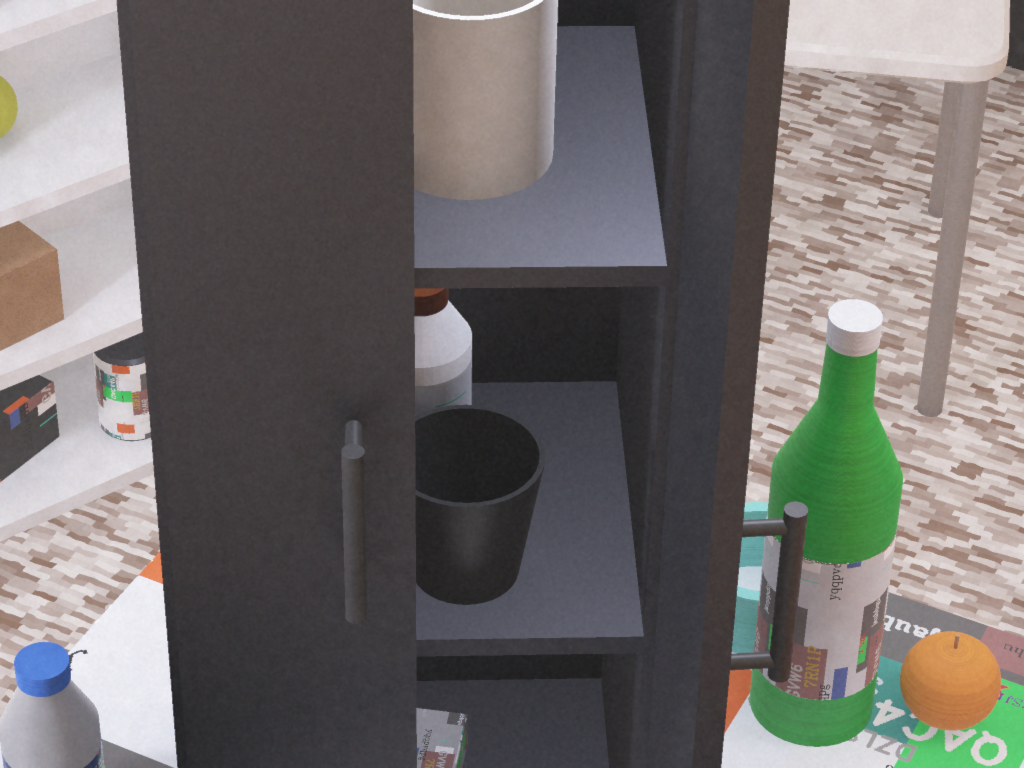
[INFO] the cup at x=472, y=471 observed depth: 1.51m
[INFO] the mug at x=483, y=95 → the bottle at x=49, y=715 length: 0.47m
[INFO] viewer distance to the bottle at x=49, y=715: 1.58m
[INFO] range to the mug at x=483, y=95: 1.33m
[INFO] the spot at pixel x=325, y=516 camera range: 1.39m
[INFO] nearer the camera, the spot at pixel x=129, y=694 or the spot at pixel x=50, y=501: the spot at pixel x=129, y=694
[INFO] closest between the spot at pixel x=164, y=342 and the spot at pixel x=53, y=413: the spot at pixel x=164, y=342
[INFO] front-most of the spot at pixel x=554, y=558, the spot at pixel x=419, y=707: the spot at pixel x=554, y=558
